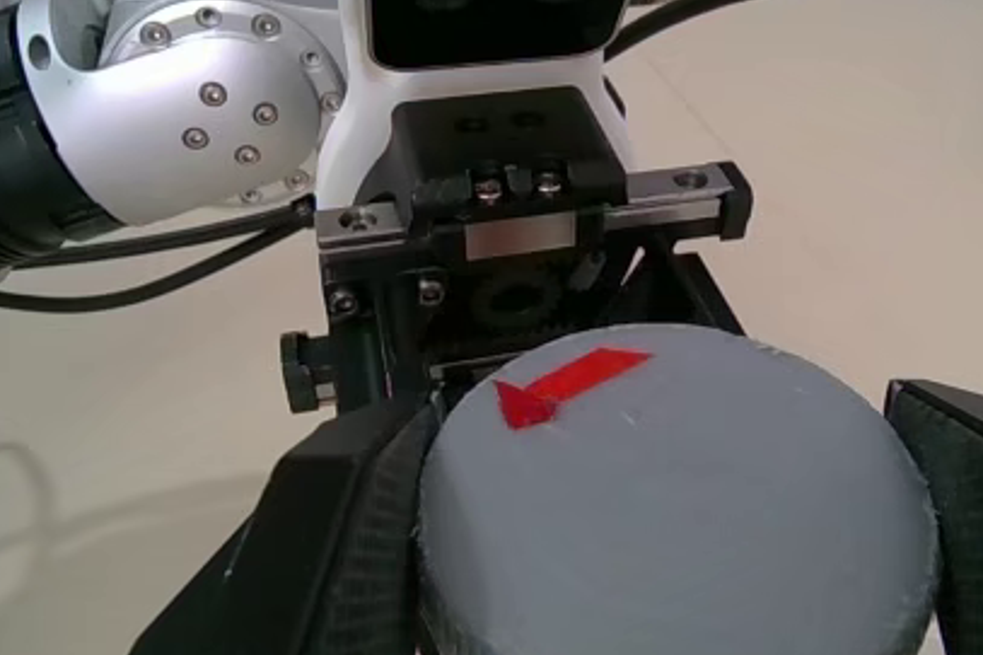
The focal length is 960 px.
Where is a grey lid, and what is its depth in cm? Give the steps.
Position in the image: (670, 540)
Endpoints: (423, 555), (935, 555)
Size in the image = 935 - 423 = 512 px
True size ≈ 4.6 cm
Distance from the camera = focal length * true size / size in the image = 960 * 4.6 / 512 = 8.6 cm
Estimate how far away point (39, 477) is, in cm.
35.8
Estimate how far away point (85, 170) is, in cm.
21.7
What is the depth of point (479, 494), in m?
0.09
